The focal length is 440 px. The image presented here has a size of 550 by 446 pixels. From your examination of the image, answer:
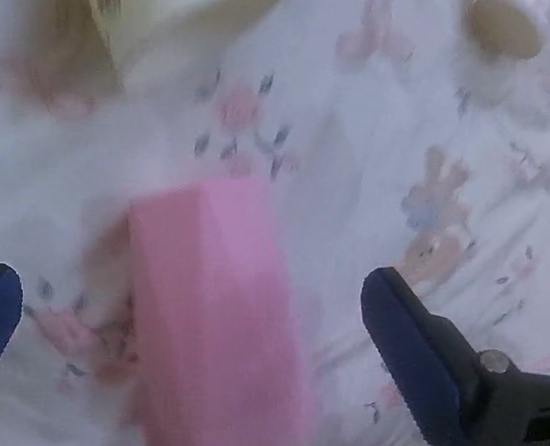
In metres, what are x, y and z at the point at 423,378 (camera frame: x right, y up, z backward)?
(0.032, -0.033, -0.085)

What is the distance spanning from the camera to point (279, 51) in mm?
189

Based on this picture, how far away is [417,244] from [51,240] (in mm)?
174

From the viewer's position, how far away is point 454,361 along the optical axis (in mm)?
79

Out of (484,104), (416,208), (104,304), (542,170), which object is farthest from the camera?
(542,170)

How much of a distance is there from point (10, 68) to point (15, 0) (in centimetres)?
3.0

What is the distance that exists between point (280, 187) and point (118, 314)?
0.289 ft

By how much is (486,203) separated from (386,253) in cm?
8.4

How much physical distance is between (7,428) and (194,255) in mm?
117

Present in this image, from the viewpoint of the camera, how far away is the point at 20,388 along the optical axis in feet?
0.484

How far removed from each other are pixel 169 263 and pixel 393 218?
12.2 cm

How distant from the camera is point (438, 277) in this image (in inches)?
8.88

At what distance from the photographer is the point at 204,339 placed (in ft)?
0.425

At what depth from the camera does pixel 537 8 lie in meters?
0.199

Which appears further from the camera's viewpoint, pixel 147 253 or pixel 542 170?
pixel 542 170

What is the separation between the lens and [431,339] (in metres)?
0.086

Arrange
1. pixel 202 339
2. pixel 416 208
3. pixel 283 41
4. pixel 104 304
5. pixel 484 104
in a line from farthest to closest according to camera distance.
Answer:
pixel 484 104, pixel 416 208, pixel 283 41, pixel 104 304, pixel 202 339

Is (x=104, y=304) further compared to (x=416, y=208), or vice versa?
(x=416, y=208)

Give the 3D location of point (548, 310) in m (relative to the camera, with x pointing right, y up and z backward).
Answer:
(0.205, -0.072, -0.272)

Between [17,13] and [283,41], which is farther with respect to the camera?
[283,41]

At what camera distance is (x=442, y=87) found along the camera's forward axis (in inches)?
9.02

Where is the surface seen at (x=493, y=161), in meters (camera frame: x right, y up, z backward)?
(0.140, 0.032, -0.248)

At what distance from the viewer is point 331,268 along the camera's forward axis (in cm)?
20.3
